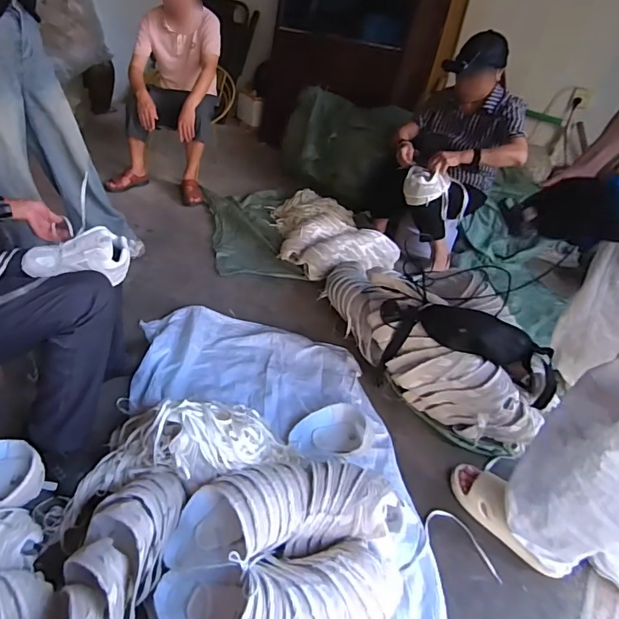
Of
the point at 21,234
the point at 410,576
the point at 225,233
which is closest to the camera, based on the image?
the point at 410,576

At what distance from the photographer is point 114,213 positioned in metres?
1.867

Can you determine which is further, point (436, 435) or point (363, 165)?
point (363, 165)

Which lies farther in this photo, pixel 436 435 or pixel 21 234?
pixel 21 234

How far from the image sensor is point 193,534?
97.2 centimetres

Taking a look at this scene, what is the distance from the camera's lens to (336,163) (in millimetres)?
2484

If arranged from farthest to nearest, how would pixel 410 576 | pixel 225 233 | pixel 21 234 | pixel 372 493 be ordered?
1. pixel 225 233
2. pixel 21 234
3. pixel 410 576
4. pixel 372 493

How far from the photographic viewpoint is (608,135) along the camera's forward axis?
121.6 centimetres

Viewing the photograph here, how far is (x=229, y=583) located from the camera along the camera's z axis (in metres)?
0.923

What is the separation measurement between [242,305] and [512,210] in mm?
1035

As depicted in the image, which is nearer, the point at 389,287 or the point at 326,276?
the point at 389,287

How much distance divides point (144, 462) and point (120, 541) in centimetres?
17.5

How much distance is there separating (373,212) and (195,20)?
4.811 feet

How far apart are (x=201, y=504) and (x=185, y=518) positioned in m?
0.047

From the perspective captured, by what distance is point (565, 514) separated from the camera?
102.5cm

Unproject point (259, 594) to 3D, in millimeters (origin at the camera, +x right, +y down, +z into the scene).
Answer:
(-102, 512, 857)

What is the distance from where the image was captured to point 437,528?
1.195 meters

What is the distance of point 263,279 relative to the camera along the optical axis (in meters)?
1.945

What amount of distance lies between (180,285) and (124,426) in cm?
79.3

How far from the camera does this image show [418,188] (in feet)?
6.320

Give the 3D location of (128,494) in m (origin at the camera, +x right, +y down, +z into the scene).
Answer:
(-0.393, 0.391, 0.942)

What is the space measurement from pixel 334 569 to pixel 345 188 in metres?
1.972

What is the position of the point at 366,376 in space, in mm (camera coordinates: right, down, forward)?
(168, 213, 1575)
